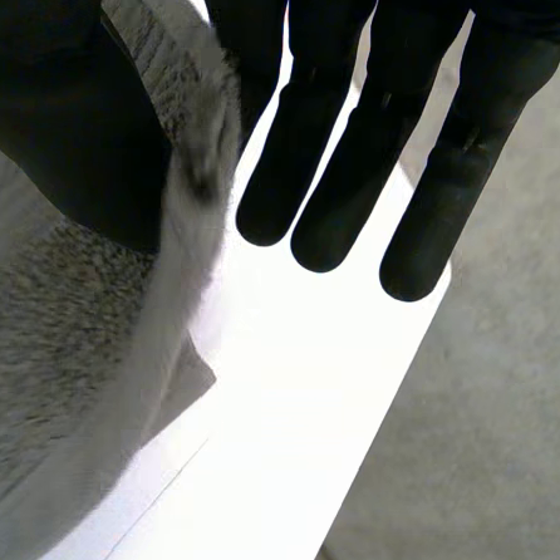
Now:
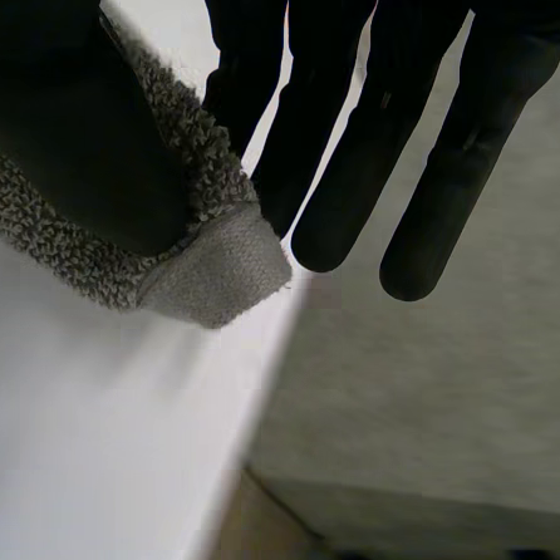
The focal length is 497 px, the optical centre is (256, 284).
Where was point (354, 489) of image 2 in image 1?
out of view
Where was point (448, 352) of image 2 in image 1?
[536, 490]
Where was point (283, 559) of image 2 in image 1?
out of view
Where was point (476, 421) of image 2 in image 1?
out of view
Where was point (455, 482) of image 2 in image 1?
out of view
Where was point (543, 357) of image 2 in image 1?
out of view
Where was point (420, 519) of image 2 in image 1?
out of view
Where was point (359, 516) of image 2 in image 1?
out of view
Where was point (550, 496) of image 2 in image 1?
out of view
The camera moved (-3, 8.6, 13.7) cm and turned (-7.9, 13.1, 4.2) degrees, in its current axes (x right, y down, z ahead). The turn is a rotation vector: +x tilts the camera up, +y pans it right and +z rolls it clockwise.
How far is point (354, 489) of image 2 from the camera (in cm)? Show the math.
Match in image 1: out of view, so can't triangulate
Depth by eye ≈ 119.3 cm
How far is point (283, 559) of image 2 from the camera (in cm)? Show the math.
Match in image 1: out of view, so can't triangulate
Depth by eye ≈ 138.9 cm
